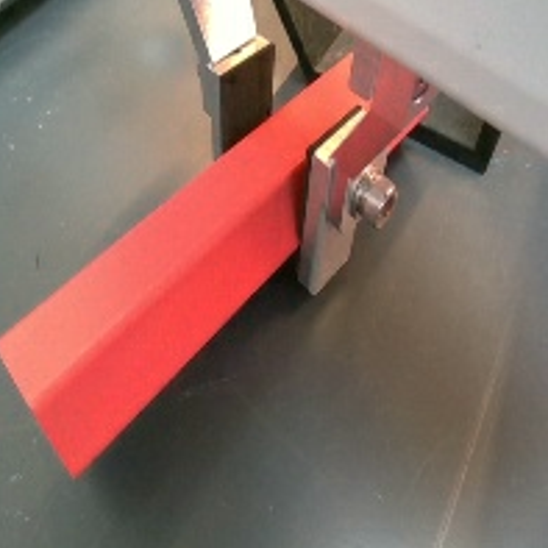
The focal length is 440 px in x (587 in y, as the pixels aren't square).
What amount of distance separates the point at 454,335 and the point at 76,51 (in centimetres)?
19.5

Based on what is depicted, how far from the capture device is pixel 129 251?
4.41 inches

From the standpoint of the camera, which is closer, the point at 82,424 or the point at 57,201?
the point at 82,424

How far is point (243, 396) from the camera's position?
0.131m

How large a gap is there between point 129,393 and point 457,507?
0.297 ft

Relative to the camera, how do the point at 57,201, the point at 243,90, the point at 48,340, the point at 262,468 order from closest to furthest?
the point at 48,340 < the point at 262,468 < the point at 243,90 < the point at 57,201

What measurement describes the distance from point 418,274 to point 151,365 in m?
0.093

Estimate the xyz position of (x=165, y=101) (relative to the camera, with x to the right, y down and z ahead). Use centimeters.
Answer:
(-4.8, -5.7, 19.5)

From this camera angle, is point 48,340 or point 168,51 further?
point 168,51

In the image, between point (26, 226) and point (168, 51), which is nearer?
point (26, 226)

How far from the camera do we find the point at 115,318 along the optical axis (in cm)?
10.1

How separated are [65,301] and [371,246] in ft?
0.335

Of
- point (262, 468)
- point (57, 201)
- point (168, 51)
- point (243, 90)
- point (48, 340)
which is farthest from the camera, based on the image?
point (168, 51)

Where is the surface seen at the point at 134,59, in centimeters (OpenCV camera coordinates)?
(-6.7, -7.7, 20.9)

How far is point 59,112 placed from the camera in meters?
0.191

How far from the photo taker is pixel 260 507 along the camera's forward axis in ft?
0.381

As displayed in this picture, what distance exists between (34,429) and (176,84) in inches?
5.02

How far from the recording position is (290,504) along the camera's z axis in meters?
0.117

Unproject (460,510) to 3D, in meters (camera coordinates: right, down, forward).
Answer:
(0.050, 0.048, 0.117)

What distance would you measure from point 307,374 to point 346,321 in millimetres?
20

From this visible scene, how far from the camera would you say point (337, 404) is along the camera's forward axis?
0.130 metres

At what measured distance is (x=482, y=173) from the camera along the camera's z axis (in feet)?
0.572

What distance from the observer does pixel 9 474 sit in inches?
4.67
